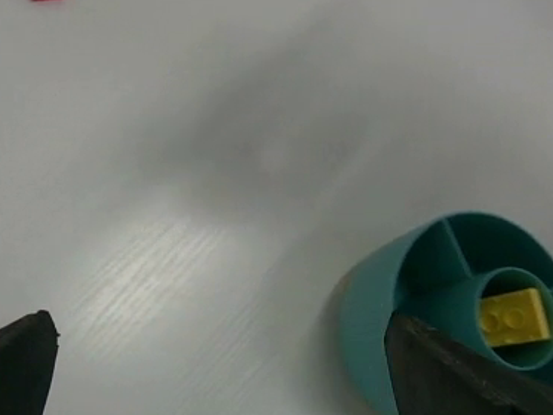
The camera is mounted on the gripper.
> Would tapping the yellow brick at pixel [513, 319] from the right move it closer to the middle of the image?
Yes
> Is it false that the yellow brick at pixel [513, 319] sits left of the photo's centre?
Yes
> If the round teal dish at pixel [432, 260] were pushed directly away from the centre of the photo, which way would it move in the image, left or right?
Right
